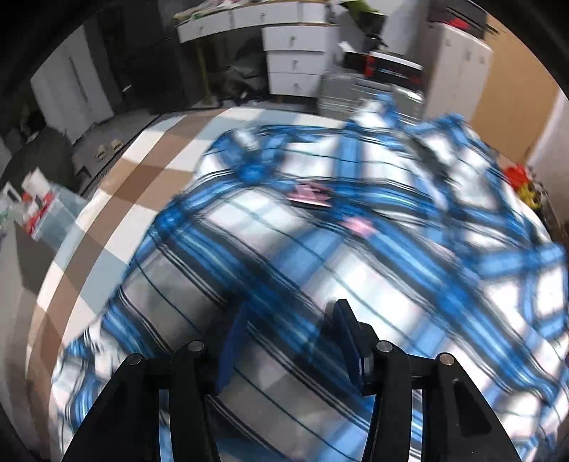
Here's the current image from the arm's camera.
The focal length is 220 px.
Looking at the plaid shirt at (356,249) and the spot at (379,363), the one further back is the plaid shirt at (356,249).
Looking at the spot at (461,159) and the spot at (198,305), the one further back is the spot at (461,159).
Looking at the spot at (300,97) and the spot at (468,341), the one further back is the spot at (300,97).
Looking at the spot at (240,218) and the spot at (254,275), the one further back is the spot at (240,218).
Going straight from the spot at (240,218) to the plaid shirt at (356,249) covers 83mm.
